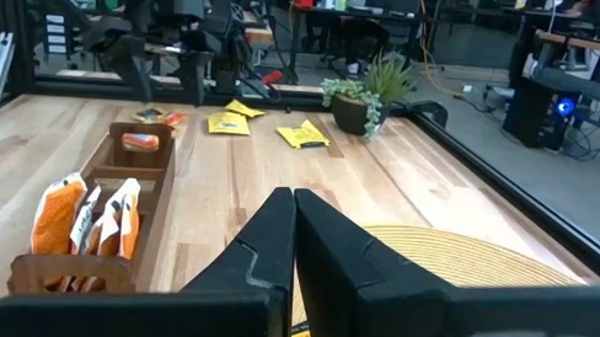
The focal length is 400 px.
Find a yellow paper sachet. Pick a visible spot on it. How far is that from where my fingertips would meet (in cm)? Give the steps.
Where the fingertips would meet: pixel (301, 211), depth ≈ 10.9 cm
Yellow paper sachet: pixel (224, 121), depth ≈ 66.3 cm
Forward = object depth - fingertip depth = 66.3 - 10.9 = 55.4 cm
Right of the fingertips ≈ -7.3 cm
Down from the fingertips ≈ -5.5 cm
Distance = √(forward² + right² + down²) = √(55.4² + (-7.3)² + (-5.5)²) = 56.1 cm
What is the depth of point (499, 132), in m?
3.463
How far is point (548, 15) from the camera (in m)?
3.474
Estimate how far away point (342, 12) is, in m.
4.050
